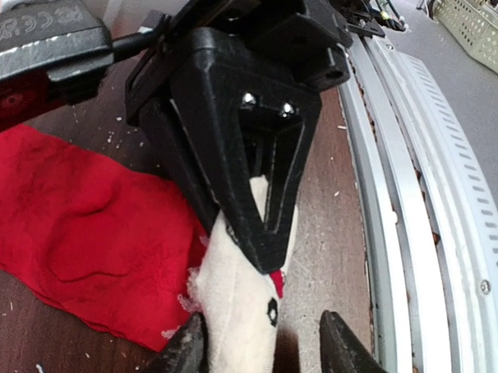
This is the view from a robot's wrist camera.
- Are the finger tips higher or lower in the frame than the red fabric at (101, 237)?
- lower
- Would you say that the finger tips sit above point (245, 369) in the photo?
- yes
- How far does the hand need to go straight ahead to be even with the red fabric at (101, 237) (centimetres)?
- 2.6 cm
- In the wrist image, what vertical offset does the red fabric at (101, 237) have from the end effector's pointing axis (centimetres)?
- up: 1.8 cm
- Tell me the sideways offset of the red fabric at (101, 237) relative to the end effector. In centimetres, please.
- left: 7.5 cm
